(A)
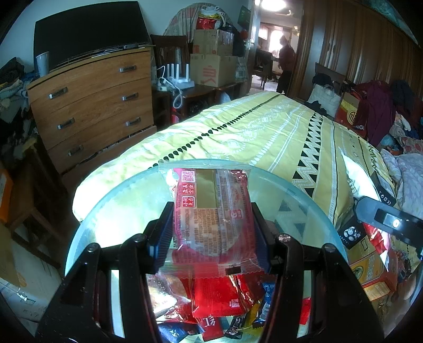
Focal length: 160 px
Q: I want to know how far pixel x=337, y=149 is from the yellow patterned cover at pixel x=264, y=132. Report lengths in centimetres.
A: 43.5 cm
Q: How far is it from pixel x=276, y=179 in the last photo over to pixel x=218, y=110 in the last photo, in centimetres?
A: 50.8 cm
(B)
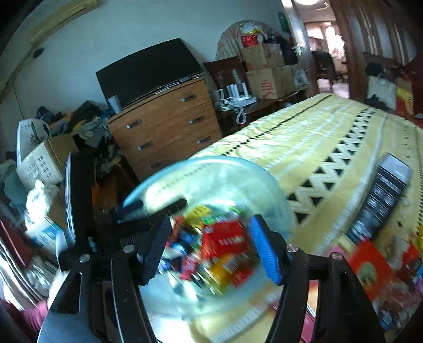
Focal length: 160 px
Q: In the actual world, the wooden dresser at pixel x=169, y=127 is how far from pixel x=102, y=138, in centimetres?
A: 50.4 cm
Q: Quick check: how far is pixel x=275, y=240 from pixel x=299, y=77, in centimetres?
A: 206.9 cm
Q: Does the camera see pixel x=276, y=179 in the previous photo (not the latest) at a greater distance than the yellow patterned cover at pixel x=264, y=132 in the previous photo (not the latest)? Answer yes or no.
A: no
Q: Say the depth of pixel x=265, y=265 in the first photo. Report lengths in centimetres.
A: 6.5 cm
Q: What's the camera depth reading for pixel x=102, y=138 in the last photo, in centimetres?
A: 96.0 cm
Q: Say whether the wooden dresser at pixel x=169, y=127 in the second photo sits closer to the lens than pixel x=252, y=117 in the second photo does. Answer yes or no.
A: yes
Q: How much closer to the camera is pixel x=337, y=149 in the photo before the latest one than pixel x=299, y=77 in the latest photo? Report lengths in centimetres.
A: 83.3 cm
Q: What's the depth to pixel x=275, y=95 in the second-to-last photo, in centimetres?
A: 103.1 cm
